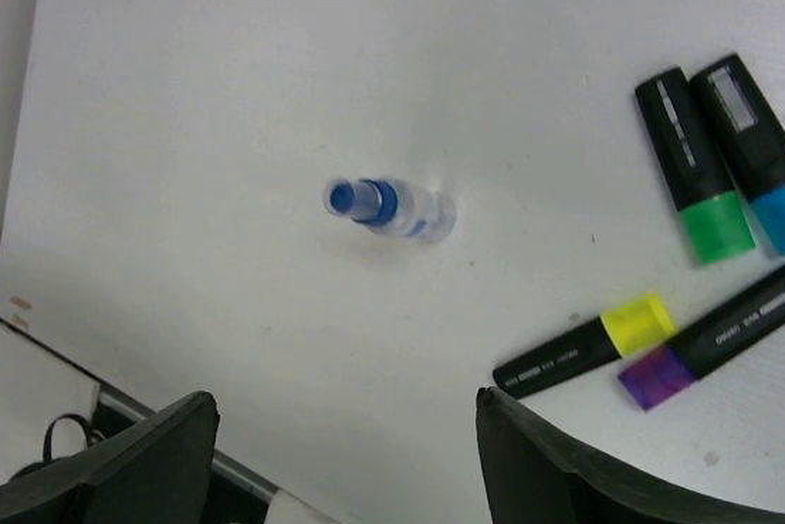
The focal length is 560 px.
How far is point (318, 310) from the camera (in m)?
0.410
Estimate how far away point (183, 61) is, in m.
0.438
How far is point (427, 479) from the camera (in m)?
0.387
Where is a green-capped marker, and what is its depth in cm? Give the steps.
Pixel: (707, 200)
Endpoints: (651, 78), (731, 256)
Size in pixels = √((731 - 651)² + (256 - 78)²) = 195 px
Physical size ≈ 10.3 cm
Depth = focal length × physical size / size in pixels = 560 × 10.3 / 195 = 29.6 cm
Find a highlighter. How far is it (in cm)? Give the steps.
Pixel: (635, 325)
Endpoints: (573, 329), (591, 369)
Size in pixels = √((591 - 573)² + (369 - 329)²) = 44 px
Physical size ≈ 2.5 cm
Depth = focal length × physical size / size in pixels = 560 × 2.5 / 44 = 31.8 cm
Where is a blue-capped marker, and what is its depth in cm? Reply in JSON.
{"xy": [770, 172], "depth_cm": 27.3}
